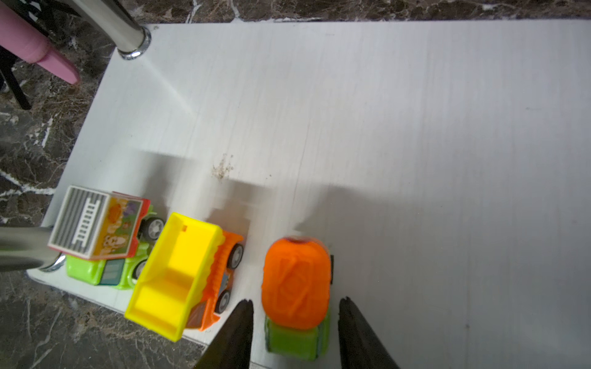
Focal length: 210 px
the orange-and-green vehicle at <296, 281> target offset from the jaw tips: 0.1 cm to the right, 2.8 cm up, 1.1 cm back.
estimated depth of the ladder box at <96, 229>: 9.5 cm.
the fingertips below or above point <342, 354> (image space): Above.
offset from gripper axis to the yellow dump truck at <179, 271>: 5.1 cm to the left, 1.7 cm up.
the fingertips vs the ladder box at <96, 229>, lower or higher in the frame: Lower.
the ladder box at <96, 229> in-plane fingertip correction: 9.1 cm to the left, 3.0 cm up.
